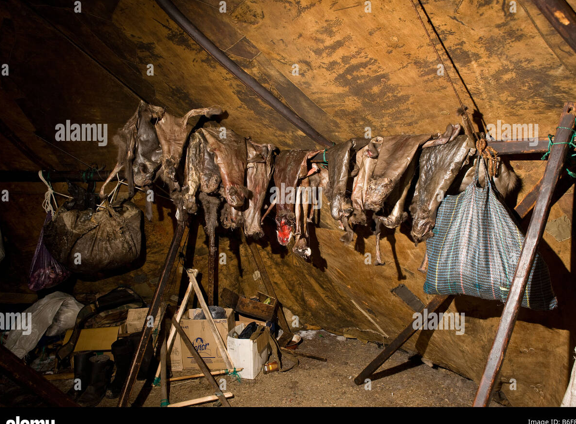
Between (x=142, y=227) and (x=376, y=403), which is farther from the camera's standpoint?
(x=142, y=227)

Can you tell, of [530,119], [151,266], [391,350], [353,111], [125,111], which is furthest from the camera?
[151,266]

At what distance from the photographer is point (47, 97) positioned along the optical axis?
376cm

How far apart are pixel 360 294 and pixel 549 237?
2.22 meters

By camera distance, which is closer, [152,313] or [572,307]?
[572,307]

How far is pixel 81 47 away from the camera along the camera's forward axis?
3.33 m

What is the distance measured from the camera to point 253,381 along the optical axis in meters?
3.89

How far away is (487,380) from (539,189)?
1236 millimetres

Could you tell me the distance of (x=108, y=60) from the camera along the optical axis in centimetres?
335

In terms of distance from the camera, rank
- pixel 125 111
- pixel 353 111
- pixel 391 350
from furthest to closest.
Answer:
pixel 125 111, pixel 391 350, pixel 353 111

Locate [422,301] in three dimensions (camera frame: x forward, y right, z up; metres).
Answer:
(3.31, 1.33, -0.88)

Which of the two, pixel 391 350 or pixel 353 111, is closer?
pixel 353 111

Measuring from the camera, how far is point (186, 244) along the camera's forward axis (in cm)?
491

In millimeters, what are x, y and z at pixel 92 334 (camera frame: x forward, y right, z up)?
(4256, -2419, -1514)

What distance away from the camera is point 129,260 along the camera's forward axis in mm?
4295

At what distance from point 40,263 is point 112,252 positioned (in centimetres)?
110

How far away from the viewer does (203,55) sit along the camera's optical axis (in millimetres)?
2801

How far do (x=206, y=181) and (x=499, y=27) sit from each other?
87.2 inches

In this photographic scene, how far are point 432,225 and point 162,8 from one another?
2491mm

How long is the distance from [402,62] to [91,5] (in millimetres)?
2460

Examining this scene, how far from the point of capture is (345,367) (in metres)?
4.12

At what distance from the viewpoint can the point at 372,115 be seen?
253 centimetres

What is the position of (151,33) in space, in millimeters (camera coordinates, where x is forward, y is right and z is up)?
(2831, -1104, 1448)
